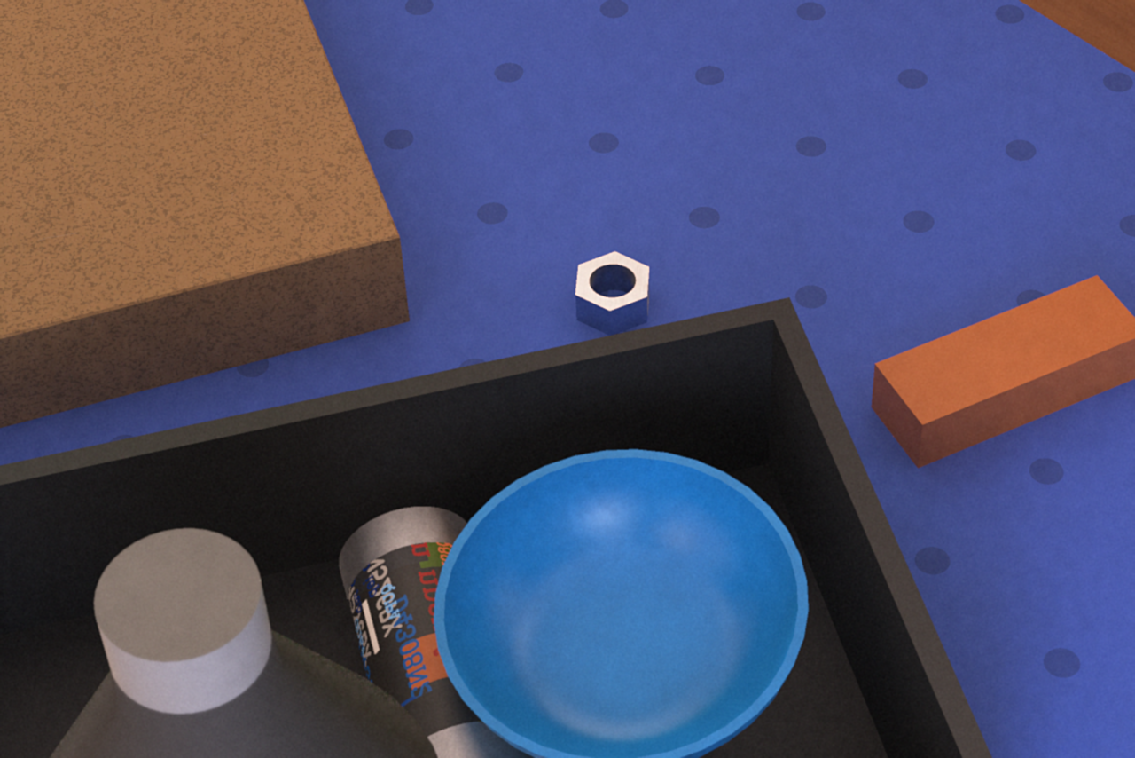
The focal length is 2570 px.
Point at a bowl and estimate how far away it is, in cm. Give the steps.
Location: (621, 608)
Opposite edges: (434, 603), (807, 603)
Span in pixels = 807 - 434 = 373 px
Physical span ≈ 11.0 cm
Depth = focal length · physical span / span in pixels = 2570 · 11.0 / 373 = 75.8 cm
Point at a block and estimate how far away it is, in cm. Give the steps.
Location: (1005, 371)
Opposite edges: (985, 320), (1027, 421)
Span in pixels = √((1027 - 985)² + (421 - 320)²) = 109 px
Physical span ≈ 3.8 cm
Depth = focal length · physical span / span in pixels = 2570 · 3.8 / 109 = 89.6 cm
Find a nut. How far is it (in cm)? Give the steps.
Location: (613, 278)
Opposite edges: (575, 293), (649, 293)
Span in pixels = 649 - 575 = 74 px
Physical span ≈ 2.6 cm
Depth = focal length · physical span / span in pixels = 2570 · 2.6 / 74 = 90.3 cm
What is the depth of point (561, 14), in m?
1.044
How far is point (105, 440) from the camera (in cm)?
89.9
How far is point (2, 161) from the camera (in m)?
0.932
